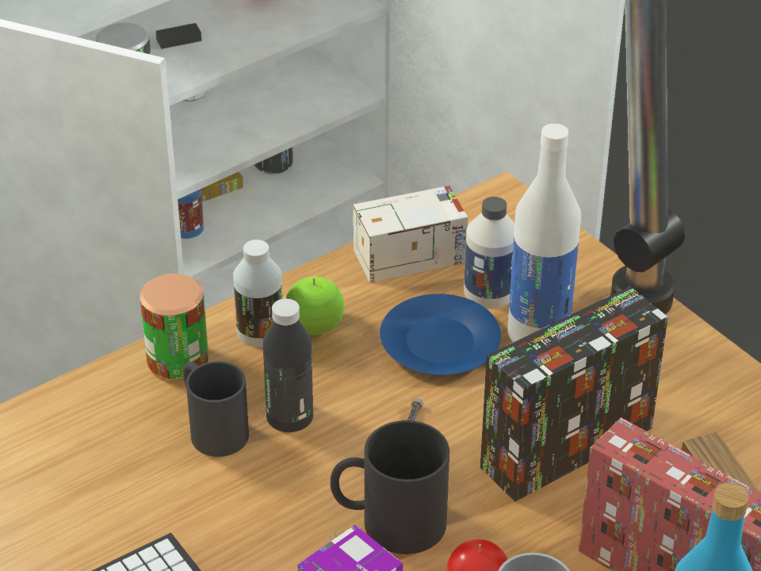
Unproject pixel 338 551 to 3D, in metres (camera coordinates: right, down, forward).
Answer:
(-0.042, 0.261, 1.756)

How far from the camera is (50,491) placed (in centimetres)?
198.9

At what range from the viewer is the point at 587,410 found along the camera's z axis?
1.96m

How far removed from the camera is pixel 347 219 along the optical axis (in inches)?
133.27

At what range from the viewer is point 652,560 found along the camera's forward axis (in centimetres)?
184.9

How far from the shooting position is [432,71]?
118.14 inches

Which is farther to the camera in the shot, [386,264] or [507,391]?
[386,264]

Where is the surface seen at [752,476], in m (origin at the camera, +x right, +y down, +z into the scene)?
(0.418, 0.214, 2.011)

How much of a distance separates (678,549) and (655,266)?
1.520 feet

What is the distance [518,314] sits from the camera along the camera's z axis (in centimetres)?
214.2

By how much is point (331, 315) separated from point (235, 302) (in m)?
0.12

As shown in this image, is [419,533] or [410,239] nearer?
[419,533]

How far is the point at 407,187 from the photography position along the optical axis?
3.20m

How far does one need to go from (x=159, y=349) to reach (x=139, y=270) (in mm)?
358

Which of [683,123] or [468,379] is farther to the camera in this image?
[683,123]

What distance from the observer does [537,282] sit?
209.5 centimetres

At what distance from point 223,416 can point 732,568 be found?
630mm

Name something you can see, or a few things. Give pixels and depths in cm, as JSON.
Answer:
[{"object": "bottle", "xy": [255, 293], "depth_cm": 211.4}, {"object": "box", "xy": [410, 233], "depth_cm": 223.2}]
